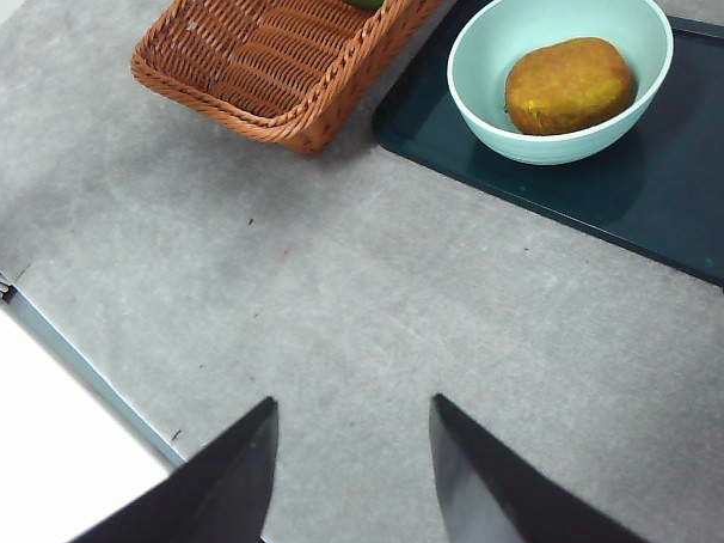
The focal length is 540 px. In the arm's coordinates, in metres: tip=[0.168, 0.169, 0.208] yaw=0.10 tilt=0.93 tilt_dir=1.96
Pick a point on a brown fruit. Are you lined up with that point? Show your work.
Brown fruit: pixel (569, 85)
Going straight down, the gripper lands at: (479, 508)
Offset right in the image ≈ 0.081 m
Offset up in the image ≈ 0.215 m
Image right, in the arm's axes = (cos(yaw), sin(yaw)) = (cos(0.10), sin(0.10)) = (0.995, 0.100)
Image up, in the arm's axes = (-sin(yaw), cos(yaw)) = (-0.100, 0.995)
Move = offset right × image right + offset up × image up = 0.081 × (0.995, 0.100) + 0.215 × (-0.100, 0.995) = (0.059, 0.222) m
New position = tip + move = (0.168, 0.169) + (0.059, 0.222) = (0.227, 0.391) m
Distance to move = √(0.059² + 0.222²) = 0.230 m
Lined up (within 0.02 m)? 0.230 ≥ 0.02, so no
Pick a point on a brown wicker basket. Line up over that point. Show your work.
Brown wicker basket: pixel (282, 59)
Going straight down, the gripper lands at: (479, 508)
Offset right in the image ≈ -0.122 m
Offset up in the image ≈ 0.349 m
Image right, in the arm's axes = (cos(yaw), sin(yaw)) = (cos(0.10), sin(0.10)) = (0.995, 0.100)
Image up, in the arm's axes = (-sin(yaw), cos(yaw)) = (-0.100, 0.995)
Move = offset right × image right + offset up × image up = -0.122 × (0.995, 0.100) + 0.349 × (-0.100, 0.995) = (-0.156, 0.335) m
New position = tip + move = (0.168, 0.169) + (-0.156, 0.335) = (0.012, 0.504) m
Distance to move = √((-0.156)² + 0.335²) = 0.370 m
Lined up already (within 0.02 m)? 0.370 ≥ 0.02, so no
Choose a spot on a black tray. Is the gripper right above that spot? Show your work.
Black tray: pixel (629, 202)
Going straight down, the gripper lands at: (479, 508)
Offset right in the image ≈ 0.104 m
Offset up in the image ≈ 0.161 m
Image right, in the arm's axes = (cos(yaw), sin(yaw)) = (cos(0.10), sin(0.10)) = (0.995, 0.100)
Image up, in the arm's axes = (-sin(yaw), cos(yaw)) = (-0.100, 0.995)
Move = offset right × image right + offset up × image up = 0.104 × (0.995, 0.100) + 0.161 × (-0.100, 0.995) = (0.087, 0.171) m
New position = tip + move = (0.168, 0.169) + (0.087, 0.171) = (0.255, 0.340) m
Distance to move = √(0.087² + 0.171²) = 0.192 m
Lined up (within 0.02 m)? 0.192 ≥ 0.02, so no
